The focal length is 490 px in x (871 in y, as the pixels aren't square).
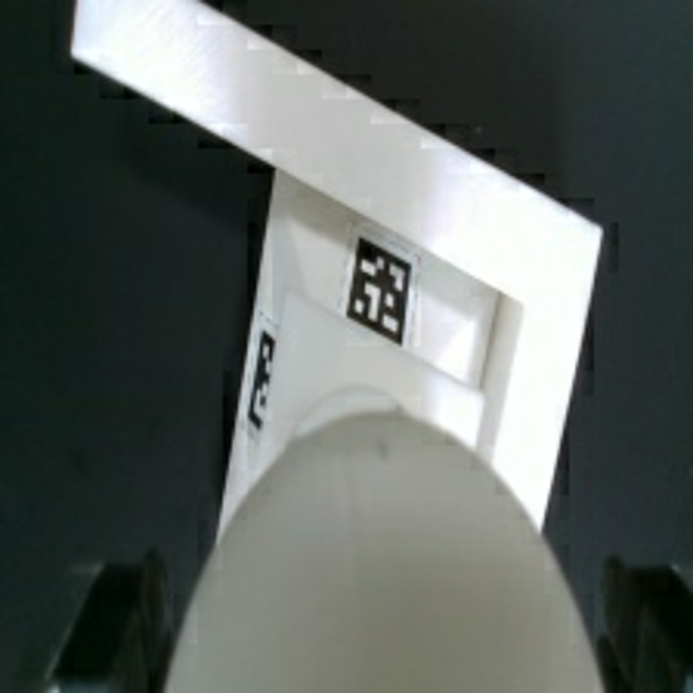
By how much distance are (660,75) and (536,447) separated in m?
0.09

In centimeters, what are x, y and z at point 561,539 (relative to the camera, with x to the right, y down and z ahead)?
(8.3, 4.4, 19.5)

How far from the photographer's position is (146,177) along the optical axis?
0.18 m

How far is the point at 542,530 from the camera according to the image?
0.637 feet

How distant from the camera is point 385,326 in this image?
0.17 m

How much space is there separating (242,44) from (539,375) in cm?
11.3

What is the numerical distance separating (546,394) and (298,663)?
0.12 meters

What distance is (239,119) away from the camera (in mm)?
152

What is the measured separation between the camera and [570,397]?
0.19 metres

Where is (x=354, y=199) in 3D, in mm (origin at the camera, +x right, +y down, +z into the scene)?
(1, -25, 156)

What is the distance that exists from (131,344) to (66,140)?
0.05 meters

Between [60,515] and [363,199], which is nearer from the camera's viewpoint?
[363,199]

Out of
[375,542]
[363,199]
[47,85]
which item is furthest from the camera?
[47,85]

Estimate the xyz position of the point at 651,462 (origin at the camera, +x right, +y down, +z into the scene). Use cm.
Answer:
(11.7, 2.7, 19.2)

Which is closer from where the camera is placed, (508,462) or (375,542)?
(375,542)

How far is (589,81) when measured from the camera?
0.589 feet

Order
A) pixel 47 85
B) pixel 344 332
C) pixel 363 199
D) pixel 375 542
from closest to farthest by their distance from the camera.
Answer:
1. pixel 375 542
2. pixel 344 332
3. pixel 363 199
4. pixel 47 85

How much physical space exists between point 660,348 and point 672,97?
0.172 feet

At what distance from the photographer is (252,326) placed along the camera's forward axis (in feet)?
0.59

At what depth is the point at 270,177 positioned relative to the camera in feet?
0.60

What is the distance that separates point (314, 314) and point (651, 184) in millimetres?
137

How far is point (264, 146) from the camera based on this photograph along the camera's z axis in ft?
0.50

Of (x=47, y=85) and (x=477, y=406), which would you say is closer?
(x=477, y=406)
